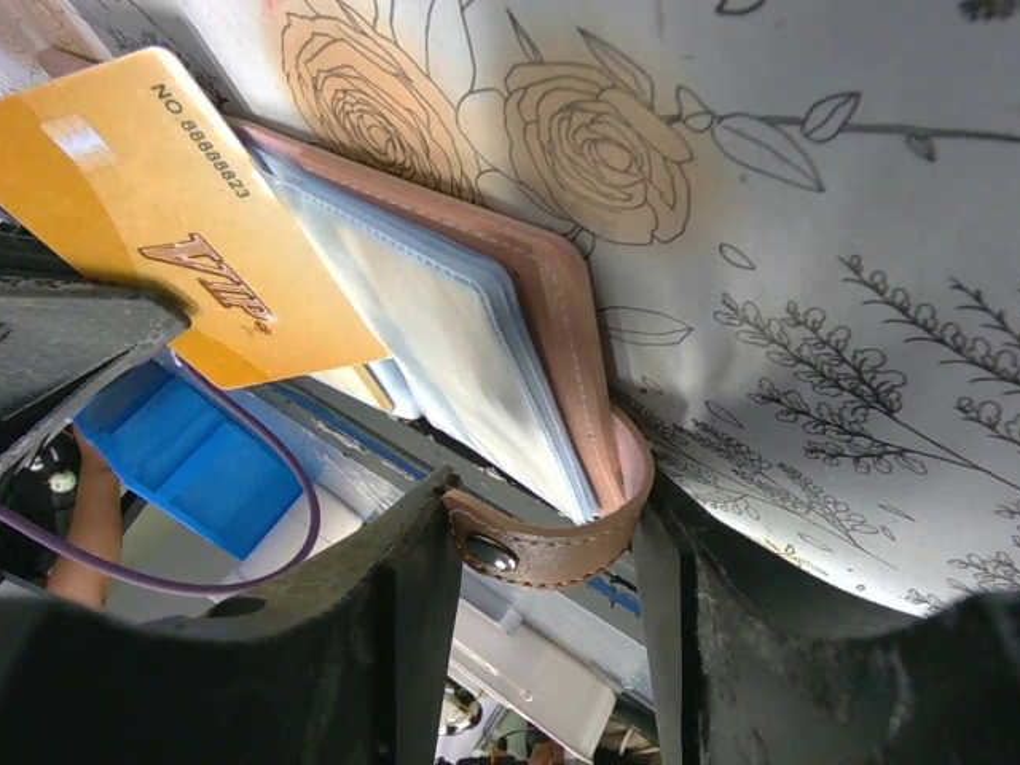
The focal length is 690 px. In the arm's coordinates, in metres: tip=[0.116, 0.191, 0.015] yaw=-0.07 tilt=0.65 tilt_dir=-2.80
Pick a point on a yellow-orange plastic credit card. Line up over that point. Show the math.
Yellow-orange plastic credit card: pixel (105, 155)
Going straight down, the gripper lands at: (553, 466)
Gap right in the image ≈ -0.095 m
Gap up in the image ≈ 0.048 m
Image right, in the arm's axes = (cos(yaw), sin(yaw)) = (cos(-0.07), sin(-0.07)) = (0.998, -0.070)
Image up, in the arm's axes = (-sin(yaw), cos(yaw)) = (0.070, 0.998)
Move = gap right × image right + gap up × image up = -0.095 × (0.998, -0.070) + 0.048 × (0.070, 0.998) = (-0.091, 0.055) m
Target = tip + move = (0.116, 0.191) + (-0.091, 0.055) = (0.025, 0.246) m
Length of the move = √((-0.091)² + 0.055²) = 0.106 m
Lined up already (within 0.02 m)? 0.106 ≥ 0.02, so no
